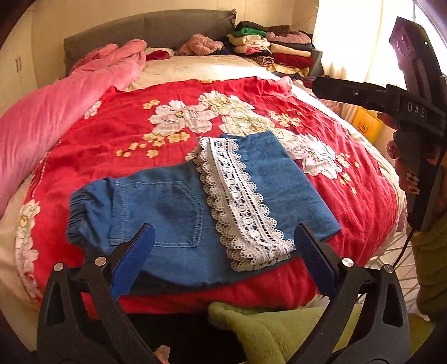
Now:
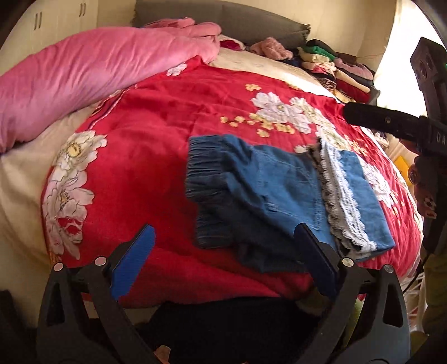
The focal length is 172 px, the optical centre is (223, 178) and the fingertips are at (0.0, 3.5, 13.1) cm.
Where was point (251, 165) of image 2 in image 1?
[110, 203]
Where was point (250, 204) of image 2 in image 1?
[94, 245]
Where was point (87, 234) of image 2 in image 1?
[38, 280]
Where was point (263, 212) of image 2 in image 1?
[101, 250]
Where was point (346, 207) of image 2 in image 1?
[240, 208]
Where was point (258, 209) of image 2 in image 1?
[98, 248]
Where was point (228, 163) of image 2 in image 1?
[84, 212]
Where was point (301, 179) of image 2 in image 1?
[177, 194]
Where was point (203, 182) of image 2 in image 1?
[72, 232]
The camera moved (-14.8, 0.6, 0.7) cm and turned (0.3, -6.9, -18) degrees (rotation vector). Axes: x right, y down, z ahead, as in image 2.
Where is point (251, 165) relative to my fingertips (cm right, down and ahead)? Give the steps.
Same point in image 1: (110, 203)
Lens distortion: too large to triangulate
Depth ≈ 18.5 cm
Right of the camera = (x - centre x) · depth / focal length = (251 - 223) · 18.5 / 172 = 3.0 cm
Down from the camera = (y - centre y) · depth / focal length = (165 - 178) · 18.5 / 172 = -1.4 cm
Offset = (right, down, depth) - fingertips = (3.0, -1.4, 18.5) - (0.0, 3.5, 13.1) = (3.0, -4.9, 5.4) cm
Between the fingers? no
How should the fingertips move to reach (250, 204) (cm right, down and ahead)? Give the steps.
Same point in image 1: (94, 245)
Lens distortion: too large to triangulate
Depth ≈ 13.6 cm
Right of the camera = (x - centre x) · depth / focal length = (250 - 223) · 13.6 / 172 = 2.1 cm
Down from the camera = (y - centre y) · depth / focal length = (204 - 178) · 13.6 / 172 = 2.1 cm
Offset = (right, down, depth) - fingertips = (2.1, 2.1, 13.6) - (0.0, 3.5, 13.1) = (2.1, -1.4, 0.5) cm
Between the fingers? maybe
